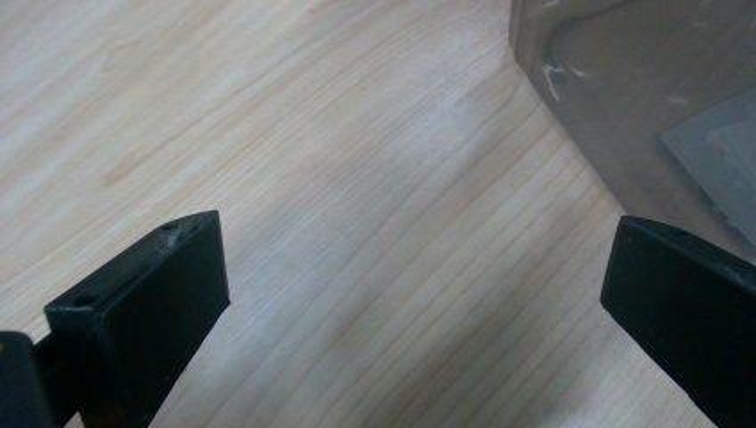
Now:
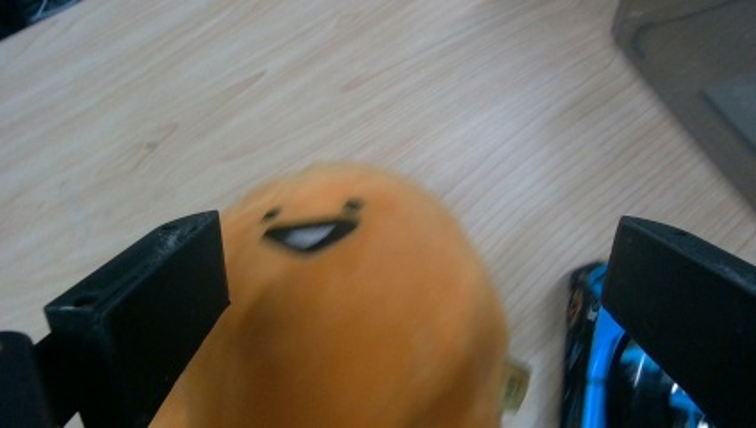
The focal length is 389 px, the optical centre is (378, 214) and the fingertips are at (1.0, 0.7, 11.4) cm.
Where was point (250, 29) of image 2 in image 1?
out of view
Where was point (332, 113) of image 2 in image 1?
[88, 227]
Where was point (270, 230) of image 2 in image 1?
out of view
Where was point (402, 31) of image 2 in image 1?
[199, 66]
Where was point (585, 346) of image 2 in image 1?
out of view
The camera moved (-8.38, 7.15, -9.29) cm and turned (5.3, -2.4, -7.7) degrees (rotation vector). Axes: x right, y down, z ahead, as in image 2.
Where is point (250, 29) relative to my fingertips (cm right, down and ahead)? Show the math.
Same point in image 1: out of view, so can't triangulate
Depth by eye ≈ 30.3 cm
Right of the camera ≈ -10.0 cm
Down from the camera ≈ -14.6 cm
From the fingertips = (right, down, depth) − fingertips = (-10.0, -14.6, 30.3) − (1.0, 0.7, 11.4) = (-11.0, -15.3, 18.9) cm
Is that point where the fingertips would close? no
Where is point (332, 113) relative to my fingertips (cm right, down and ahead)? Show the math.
Same point in image 1: (88, 227)
Lens distortion: small
With the camera's turn undone = (88, 227) rotated by (-5.3, 2.4, 7.7) degrees = (110, 225)
Parallax in x = 110 − 332 = -222 px
Pixels from centre = 110 − 378 = -268 px
Depth = (focal length × move right − pixels from centre × move ahead) / parallax = (389 × (-8.38) − (-268) × (-9.29)) / (-222) = (-3259.82 − 2489.72) / (-222) = -5749.54 / (-222) = 25.9 cm
Right of the camera = (x − centre x) × depth / focal length = (332 − 378) × 25.9 / 389 = -3.1 cm
Down from the camera = (y − centre y) × depth / focal length = (113 − 214) × 25.9 / 389 = -6.7 cm
From the fingertips = (right, down, depth) − fingertips = (-3.1, -6.7, 25.9) − (1.0, 0.7, 11.4) = (-4.1, -7.4, 14.5) cm
Is that point where the fingertips would close? no
